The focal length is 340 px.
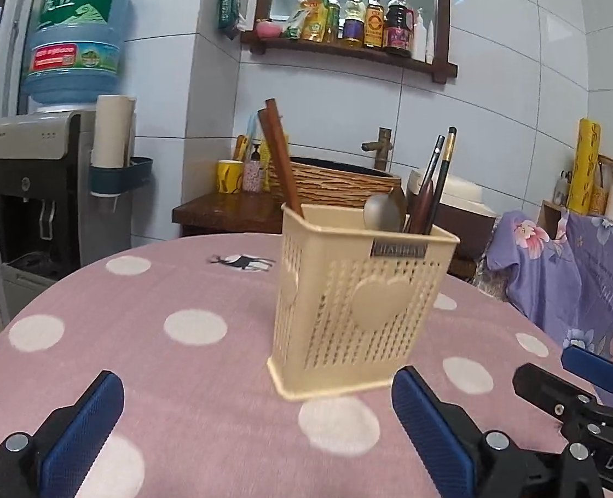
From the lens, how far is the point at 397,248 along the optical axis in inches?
9.50

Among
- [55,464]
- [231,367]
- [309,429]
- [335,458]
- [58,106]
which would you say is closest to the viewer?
[55,464]

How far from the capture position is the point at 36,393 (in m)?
0.194

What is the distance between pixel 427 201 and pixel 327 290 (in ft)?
0.456

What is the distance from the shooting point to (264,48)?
1.060 metres

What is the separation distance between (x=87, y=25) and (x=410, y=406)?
2.947 feet

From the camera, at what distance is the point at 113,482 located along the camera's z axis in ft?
0.497

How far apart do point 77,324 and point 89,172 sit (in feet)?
1.593

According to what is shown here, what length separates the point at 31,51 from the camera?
0.513m

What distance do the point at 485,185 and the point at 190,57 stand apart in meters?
1.099

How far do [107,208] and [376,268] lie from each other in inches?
27.10

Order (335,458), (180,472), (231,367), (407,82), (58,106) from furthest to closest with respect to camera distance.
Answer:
1. (407,82)
2. (58,106)
3. (231,367)
4. (335,458)
5. (180,472)

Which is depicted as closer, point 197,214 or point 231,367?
point 231,367

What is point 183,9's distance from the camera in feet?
2.269

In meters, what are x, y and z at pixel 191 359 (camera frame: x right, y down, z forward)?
(-0.108, 0.105, 0.293)

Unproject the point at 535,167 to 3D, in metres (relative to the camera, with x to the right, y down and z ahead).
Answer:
(0.941, -0.343, 1.106)

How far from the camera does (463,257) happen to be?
0.779 m

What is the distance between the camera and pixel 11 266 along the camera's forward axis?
651 mm

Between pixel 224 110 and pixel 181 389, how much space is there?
3.306 feet

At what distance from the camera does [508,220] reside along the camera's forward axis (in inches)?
32.03

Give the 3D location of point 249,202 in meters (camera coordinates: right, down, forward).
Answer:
(-0.167, -0.140, 0.980)

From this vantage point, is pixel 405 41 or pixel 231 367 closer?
pixel 231 367

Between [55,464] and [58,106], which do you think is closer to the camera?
[55,464]
